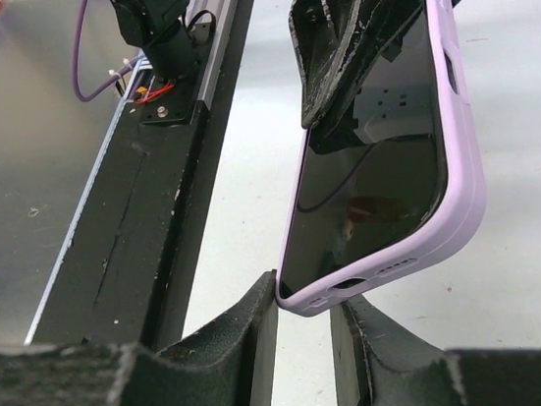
Q1. Determine how far the end effector tips are from the lilac phone case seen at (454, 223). Measure in centimetres. Tell me briefly.
A1. About 7.6 cm from the lilac phone case.

